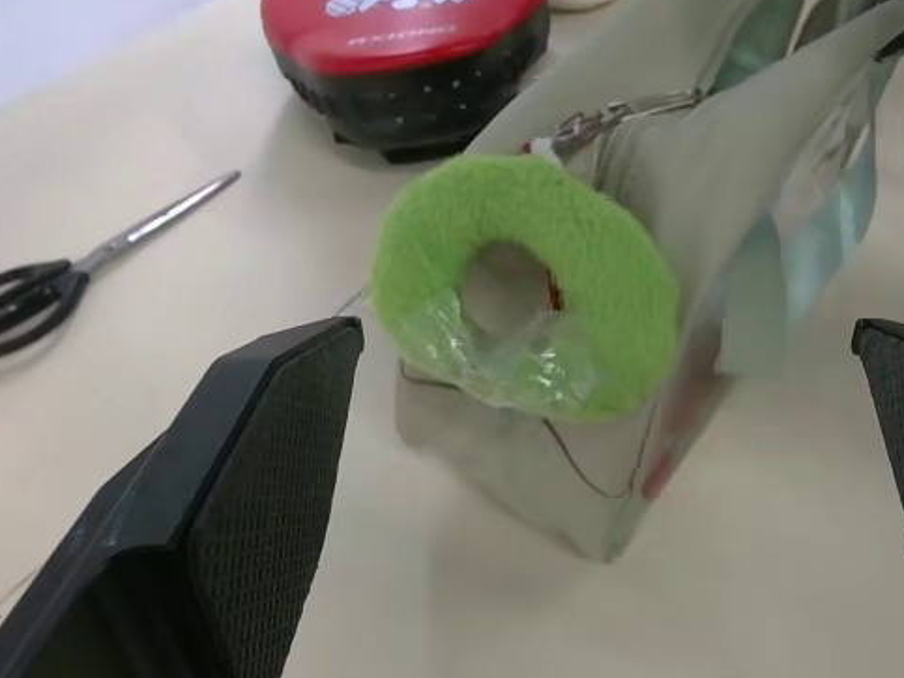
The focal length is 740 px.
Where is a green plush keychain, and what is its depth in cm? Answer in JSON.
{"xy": [601, 354], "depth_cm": 17.0}
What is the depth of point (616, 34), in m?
0.235
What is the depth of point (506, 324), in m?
0.183
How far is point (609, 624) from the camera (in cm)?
25.1
